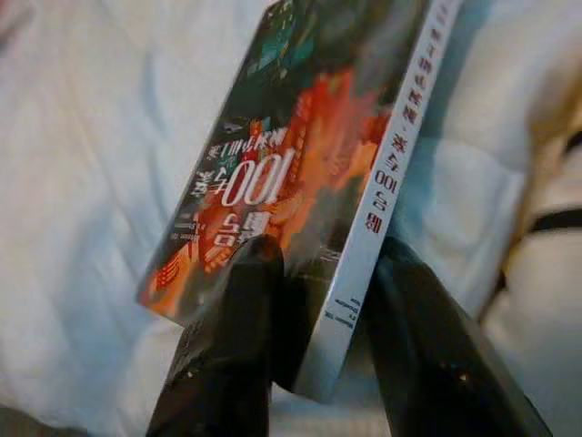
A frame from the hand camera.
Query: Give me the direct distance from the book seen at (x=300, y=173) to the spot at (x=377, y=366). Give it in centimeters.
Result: 7 cm
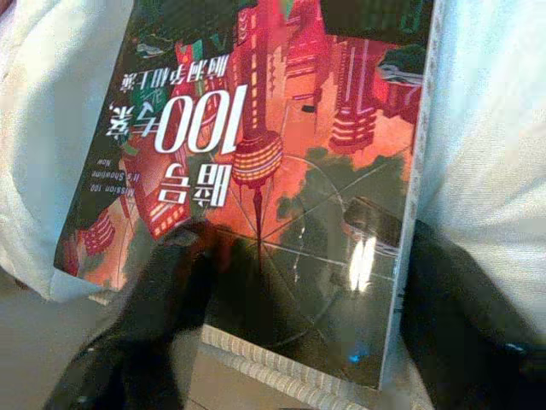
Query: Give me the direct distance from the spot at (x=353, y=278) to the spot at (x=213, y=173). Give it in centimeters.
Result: 6 cm
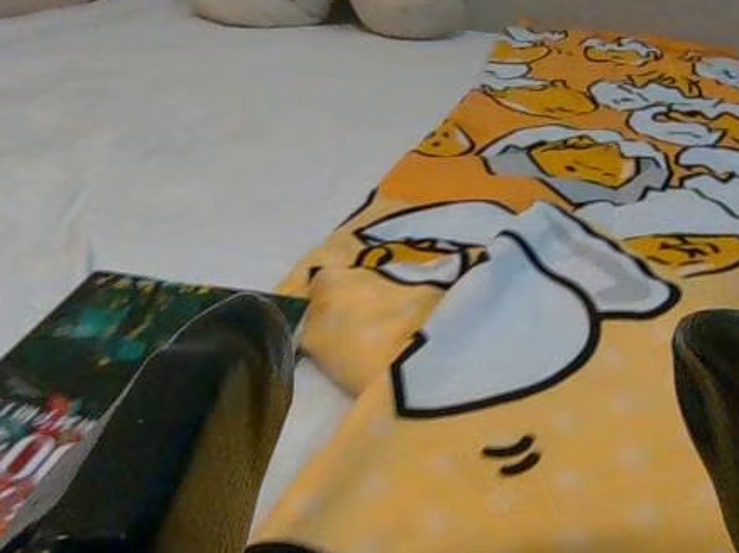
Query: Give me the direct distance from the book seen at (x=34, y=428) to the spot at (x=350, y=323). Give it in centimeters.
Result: 15 cm
